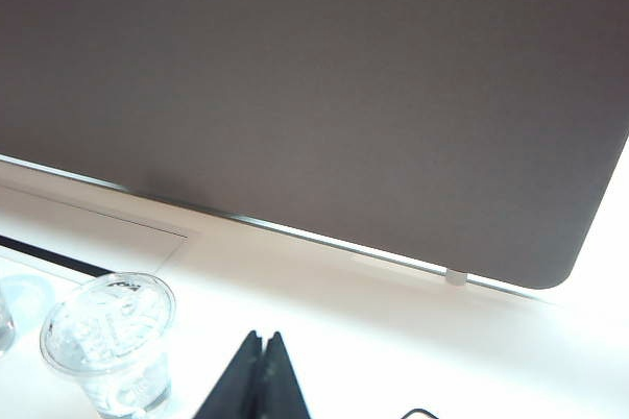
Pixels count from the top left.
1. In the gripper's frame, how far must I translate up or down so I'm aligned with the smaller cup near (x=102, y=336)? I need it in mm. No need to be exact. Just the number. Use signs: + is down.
203
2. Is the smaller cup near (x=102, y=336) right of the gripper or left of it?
left
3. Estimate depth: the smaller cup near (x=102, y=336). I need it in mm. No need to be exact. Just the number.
345
